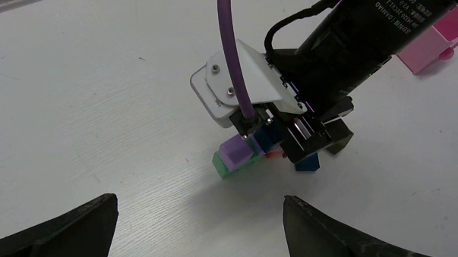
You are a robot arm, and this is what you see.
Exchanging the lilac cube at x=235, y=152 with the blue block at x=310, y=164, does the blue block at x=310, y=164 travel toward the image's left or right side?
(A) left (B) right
A
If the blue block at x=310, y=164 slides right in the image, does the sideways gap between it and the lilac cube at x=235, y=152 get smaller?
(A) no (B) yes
A
